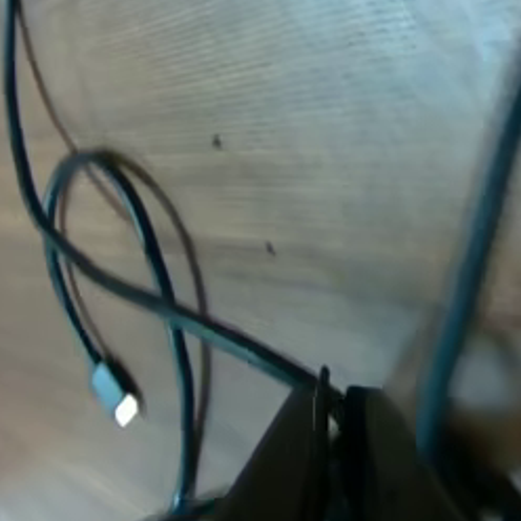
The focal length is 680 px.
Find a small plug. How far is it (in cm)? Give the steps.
Position in the image: (112, 383)
Endpoints: (98, 364), (134, 418)
Apparent span = √((134 − 98)² + (418 − 364)²) = 65 px
Physical span ≈ 3.0 cm
Depth = focal length × physical span / apparent span = 680 × 3.0 / 65 = 31.4 cm
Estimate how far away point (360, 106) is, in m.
0.172
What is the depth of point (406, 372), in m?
0.185
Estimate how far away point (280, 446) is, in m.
0.073
